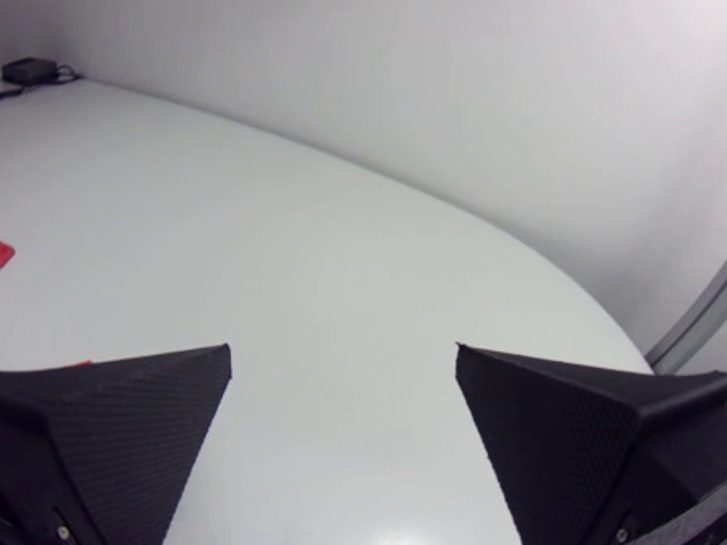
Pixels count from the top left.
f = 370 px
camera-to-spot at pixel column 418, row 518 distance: 247 mm
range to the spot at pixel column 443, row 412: 333 mm
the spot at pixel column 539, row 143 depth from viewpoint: 577 mm
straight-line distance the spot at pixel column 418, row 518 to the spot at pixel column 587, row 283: 664 mm
